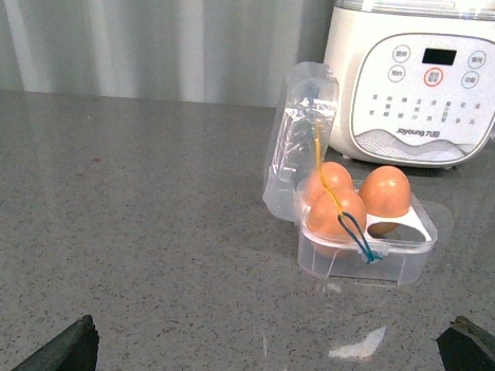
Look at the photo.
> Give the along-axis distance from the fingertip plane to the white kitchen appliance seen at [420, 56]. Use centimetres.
39.5
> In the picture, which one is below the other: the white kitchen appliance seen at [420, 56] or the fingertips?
the fingertips
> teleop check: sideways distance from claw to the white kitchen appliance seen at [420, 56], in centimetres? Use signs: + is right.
18.8
